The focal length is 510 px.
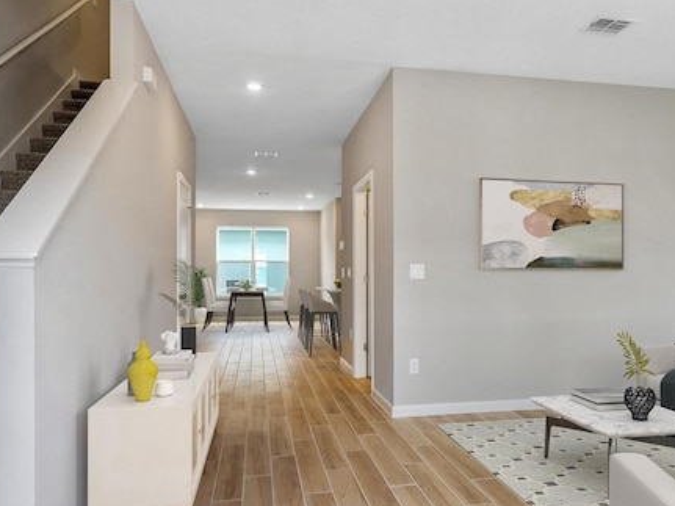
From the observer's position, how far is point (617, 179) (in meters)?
4.53

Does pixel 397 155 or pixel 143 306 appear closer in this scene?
pixel 143 306

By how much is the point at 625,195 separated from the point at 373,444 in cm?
316

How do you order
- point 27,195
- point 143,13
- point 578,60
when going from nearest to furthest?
point 27,195
point 143,13
point 578,60

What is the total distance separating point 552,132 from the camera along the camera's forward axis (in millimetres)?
4456

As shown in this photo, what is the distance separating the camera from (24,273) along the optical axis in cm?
175

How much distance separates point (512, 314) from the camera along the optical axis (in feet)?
14.2

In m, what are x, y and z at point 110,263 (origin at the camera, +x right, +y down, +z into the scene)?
(-1.16, 0.06, 2.70)

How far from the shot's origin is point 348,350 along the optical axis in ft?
20.0

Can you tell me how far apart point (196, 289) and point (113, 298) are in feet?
4.90

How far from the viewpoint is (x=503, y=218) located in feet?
14.2

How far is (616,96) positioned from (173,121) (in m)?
4.00

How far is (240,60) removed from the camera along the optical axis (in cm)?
414

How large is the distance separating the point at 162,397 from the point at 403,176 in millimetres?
2667

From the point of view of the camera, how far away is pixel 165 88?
4362 mm

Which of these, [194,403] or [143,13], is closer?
[194,403]

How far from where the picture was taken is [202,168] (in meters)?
8.39

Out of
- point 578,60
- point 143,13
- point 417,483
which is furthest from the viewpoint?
point 578,60

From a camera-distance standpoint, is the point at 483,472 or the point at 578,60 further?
the point at 578,60

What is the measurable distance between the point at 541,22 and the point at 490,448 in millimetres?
2873

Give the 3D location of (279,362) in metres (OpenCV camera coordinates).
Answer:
(-0.74, 1.42, 6.66)

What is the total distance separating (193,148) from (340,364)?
319 centimetres

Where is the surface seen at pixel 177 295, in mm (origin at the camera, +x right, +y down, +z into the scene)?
(-1371, 368, 4486)
